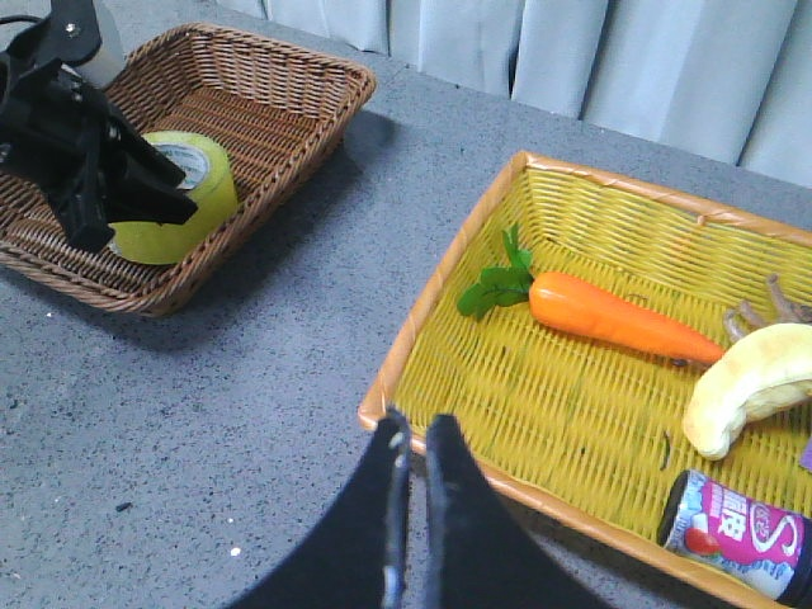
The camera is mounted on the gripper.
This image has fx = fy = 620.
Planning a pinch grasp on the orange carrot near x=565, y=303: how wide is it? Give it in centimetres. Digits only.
3.0

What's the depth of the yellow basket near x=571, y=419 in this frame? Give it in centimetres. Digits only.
42.0

